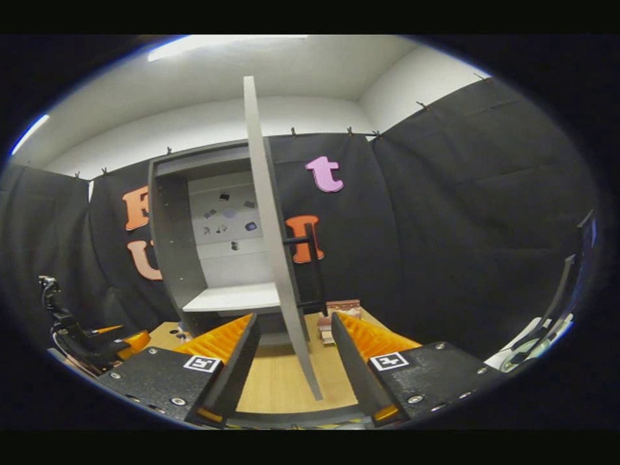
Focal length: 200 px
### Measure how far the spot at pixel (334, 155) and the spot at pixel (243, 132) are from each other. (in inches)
24.4

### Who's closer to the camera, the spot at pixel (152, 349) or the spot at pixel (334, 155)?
spot at pixel (152, 349)

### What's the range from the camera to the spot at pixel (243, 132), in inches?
41.4

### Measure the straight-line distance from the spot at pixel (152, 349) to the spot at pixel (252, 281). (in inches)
33.8

